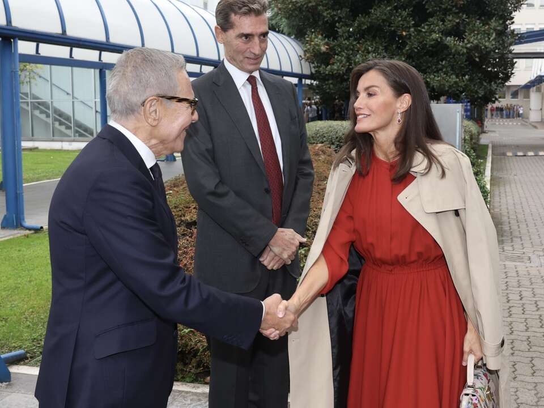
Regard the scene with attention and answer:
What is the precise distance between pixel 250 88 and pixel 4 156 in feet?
30.6

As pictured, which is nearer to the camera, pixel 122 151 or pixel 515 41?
pixel 122 151

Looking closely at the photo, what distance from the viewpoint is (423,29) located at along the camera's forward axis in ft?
69.7

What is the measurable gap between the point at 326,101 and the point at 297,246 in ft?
68.2

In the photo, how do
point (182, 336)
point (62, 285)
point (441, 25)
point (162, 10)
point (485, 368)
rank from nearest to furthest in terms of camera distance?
point (62, 285), point (485, 368), point (182, 336), point (162, 10), point (441, 25)

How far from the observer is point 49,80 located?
33.8 metres

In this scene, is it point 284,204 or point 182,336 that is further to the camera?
point 182,336

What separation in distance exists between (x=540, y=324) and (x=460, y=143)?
2.00 m

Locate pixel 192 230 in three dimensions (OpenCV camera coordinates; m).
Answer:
(-0.89, 0.30, 8.36)

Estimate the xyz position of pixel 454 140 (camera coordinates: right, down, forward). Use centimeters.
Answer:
(182, -64, 754)

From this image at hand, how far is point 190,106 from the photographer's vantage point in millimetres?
2715

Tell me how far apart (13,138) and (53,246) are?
9705 millimetres

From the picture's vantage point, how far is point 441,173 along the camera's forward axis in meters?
3.18

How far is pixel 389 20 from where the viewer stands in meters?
21.4

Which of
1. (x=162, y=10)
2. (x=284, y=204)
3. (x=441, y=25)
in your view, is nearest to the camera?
(x=284, y=204)

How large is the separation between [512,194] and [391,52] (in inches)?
278

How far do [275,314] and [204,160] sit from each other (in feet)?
3.09

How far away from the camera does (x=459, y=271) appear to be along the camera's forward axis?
3180 millimetres

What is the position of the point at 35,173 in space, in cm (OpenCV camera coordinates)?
(-667, -87, 2112)

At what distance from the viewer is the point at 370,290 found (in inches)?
135

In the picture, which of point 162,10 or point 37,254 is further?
point 162,10

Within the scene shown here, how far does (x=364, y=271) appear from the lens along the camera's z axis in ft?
11.5

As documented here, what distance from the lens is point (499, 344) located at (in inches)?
122
